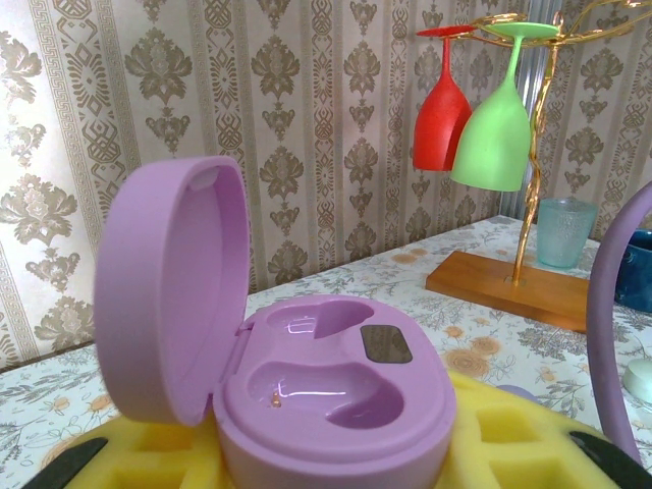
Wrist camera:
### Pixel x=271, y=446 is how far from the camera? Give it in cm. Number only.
5.1

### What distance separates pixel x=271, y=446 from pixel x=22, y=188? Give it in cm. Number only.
45.8

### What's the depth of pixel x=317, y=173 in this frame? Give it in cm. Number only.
58.5

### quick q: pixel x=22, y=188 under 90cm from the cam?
yes

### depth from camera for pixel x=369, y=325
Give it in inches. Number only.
3.3

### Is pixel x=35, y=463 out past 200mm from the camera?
yes

